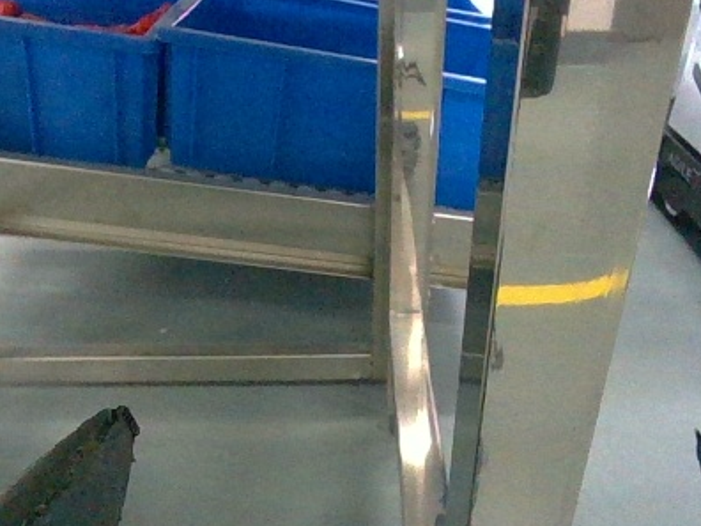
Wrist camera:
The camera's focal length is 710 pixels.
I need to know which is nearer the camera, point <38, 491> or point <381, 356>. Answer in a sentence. The closer one is point <38, 491>.
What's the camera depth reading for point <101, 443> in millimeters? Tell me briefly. 92 millimetres.
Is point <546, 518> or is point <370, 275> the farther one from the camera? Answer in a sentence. Point <370, 275> is further.
